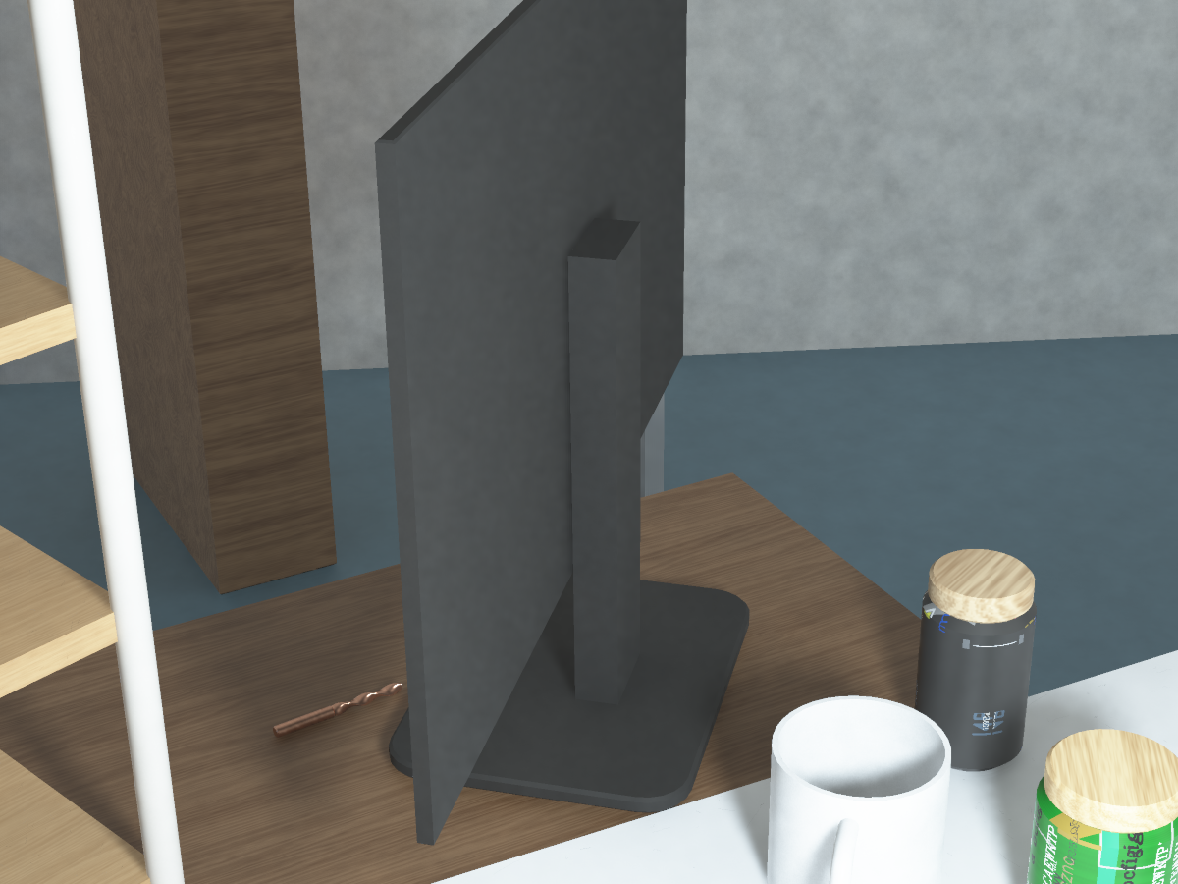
1. Guess how far the monitor seen at (543, 416) is from the lens.
1: 1.738 meters 2: 0.626 meters 3: 0.376 meters 4: 1.043 meters
4: 1.043 meters
2. How much is the distance from the monitor seen at (543, 416) to the jar seen at (977, 654)?
1: 0.164 meters 2: 0.262 meters 3: 0.103 meters
2: 0.262 meters
3. What's the camera depth reading for the jar seen at (977, 654)?
1: 1.086 meters 2: 0.224 meters 3: 0.642 meters 4: 0.380 meters
1: 1.086 meters
4. What is the distance between the point at (848, 855) and the point at (1019, 131), measured point to point?
1: 2.644 meters 2: 5.422 meters
1: 2.644 meters
5. Distance of the point at (848, 855) from camera < 1.3 meters?
1: No 2: Yes
2: Yes
6. Tell me how far into the scene the point at (1019, 131) sits, measured from the camera.
1: 3.436 meters 2: 1.426 meters 3: 2.214 meters
1: 3.436 meters
7. I need the actual distance from the point at (634, 805) to the point at (458, 8), not the on-screen one.
1: 9.531 meters 2: 19.178 meters 3: 4.736 meters 4: 2.354 meters
4: 2.354 meters
8. Which one is closer up, the point at (924, 577) or the point at (600, 661)?
1: the point at (600, 661) 2: the point at (924, 577)
1: the point at (600, 661)
